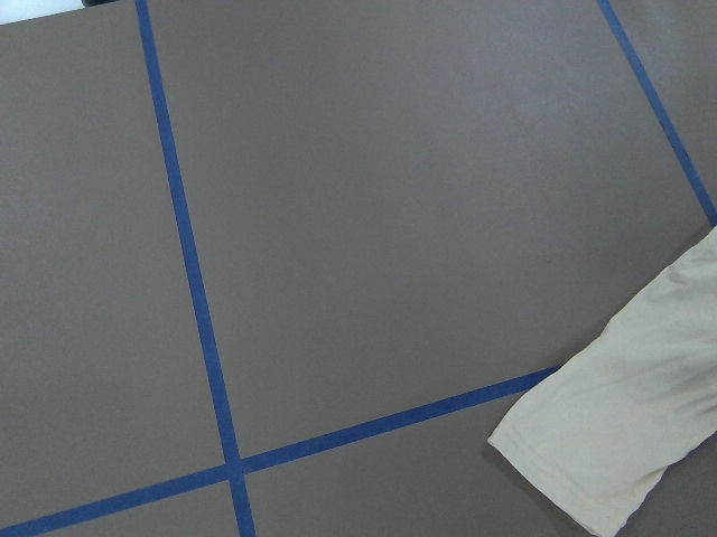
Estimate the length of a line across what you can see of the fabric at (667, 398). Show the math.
Physical span ≈ 9.8 cm
Endpoints: (601, 335), (707, 436)
Span in the image = √((707 - 601)² + (436 - 335)²) = 146 px
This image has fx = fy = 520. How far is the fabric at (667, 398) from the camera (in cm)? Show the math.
Distance = focal length × physical span / span in the image = 520 × 9.8 / 146 = 34.9 cm
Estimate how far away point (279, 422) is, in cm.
35.4
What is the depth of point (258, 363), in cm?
36.5
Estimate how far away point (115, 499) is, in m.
0.336
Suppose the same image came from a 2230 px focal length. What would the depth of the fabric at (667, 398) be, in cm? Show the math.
Distance = focal length × physical span / span in the image = 2230 × 9.8 / 146 = 149.7 cm
